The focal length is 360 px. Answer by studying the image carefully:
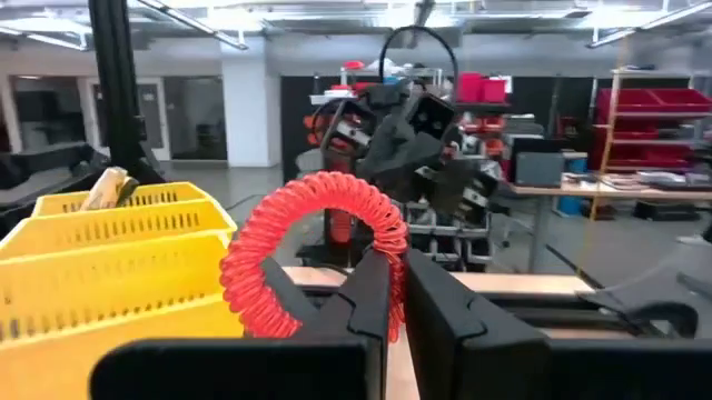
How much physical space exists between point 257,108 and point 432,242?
367.2 cm

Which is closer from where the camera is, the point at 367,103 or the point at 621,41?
the point at 367,103

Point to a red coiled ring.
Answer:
(315, 250)

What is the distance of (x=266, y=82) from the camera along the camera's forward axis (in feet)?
15.950

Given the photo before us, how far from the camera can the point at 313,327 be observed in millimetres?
60

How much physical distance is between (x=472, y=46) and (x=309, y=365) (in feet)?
16.527

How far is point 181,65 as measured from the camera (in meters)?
4.854

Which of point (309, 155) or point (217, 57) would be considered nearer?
point (309, 155)

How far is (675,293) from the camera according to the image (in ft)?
7.563

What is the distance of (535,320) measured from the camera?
0.508 meters

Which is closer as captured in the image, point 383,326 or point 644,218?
point 383,326

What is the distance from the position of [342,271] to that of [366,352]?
2.157ft

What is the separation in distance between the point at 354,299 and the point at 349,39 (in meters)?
5.069

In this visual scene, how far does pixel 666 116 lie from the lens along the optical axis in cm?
372.3

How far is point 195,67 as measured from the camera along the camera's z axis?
15.940 feet

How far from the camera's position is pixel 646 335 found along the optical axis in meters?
0.473

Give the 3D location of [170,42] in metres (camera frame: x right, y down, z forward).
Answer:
(-2.534, -2.160, 4.799)

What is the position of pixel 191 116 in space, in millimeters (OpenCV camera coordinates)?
(-2327, -1205, 4994)
